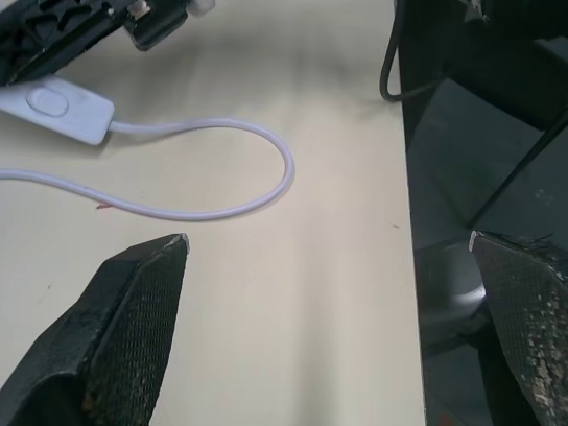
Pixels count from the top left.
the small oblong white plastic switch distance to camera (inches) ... 8.2
